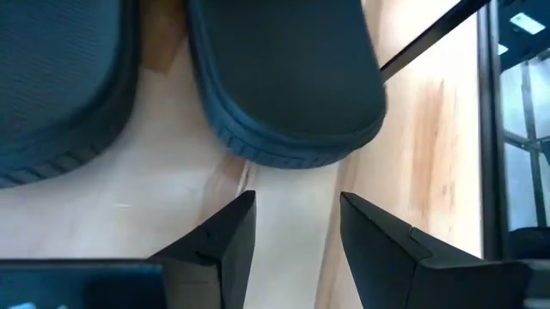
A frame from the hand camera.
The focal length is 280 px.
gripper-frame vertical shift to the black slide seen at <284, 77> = up 5 cm
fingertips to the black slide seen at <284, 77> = 5 cm
